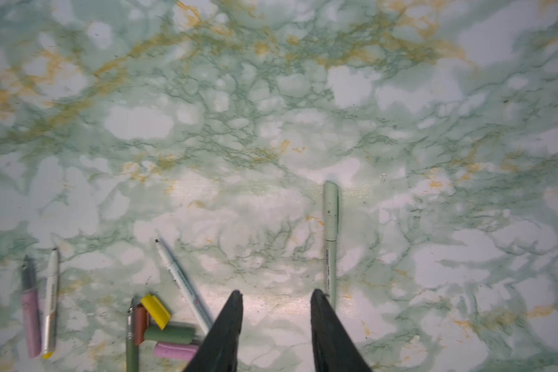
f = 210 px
If the gripper drifted off the yellow cap seen at (157, 311) and ended up over the pale green pen cap seen at (330, 187), which way did it drift, right or left? right
Zoomed in at the top of this image and scrolling down, which of the yellow cap seen at (157, 311) or the pale green pen cap seen at (330, 187) comes into view first? the pale green pen cap
A lid slides in horizontally and hides the yellow cap seen at (157, 311) only after hiding the pale green pen cap seen at (330, 187). From which side of the image does it enter: left or right? right
